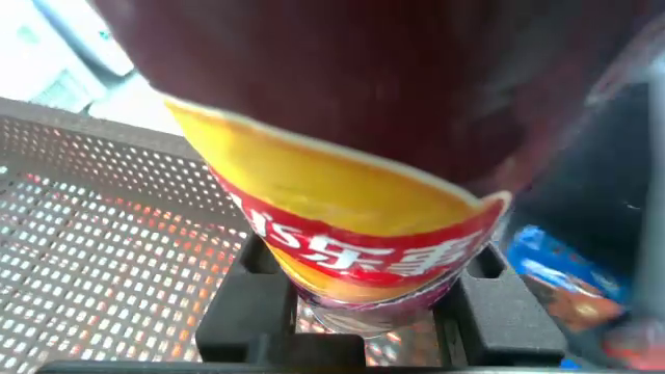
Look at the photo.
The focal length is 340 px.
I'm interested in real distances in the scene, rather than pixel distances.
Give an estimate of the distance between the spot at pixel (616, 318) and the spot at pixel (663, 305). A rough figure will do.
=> Looks like 6 cm.
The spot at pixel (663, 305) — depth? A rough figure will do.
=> Somewhere near 41 cm.
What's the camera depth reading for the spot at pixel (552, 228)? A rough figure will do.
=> I'd say 49 cm.
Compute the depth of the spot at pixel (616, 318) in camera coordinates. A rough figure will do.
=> Its depth is about 46 cm.
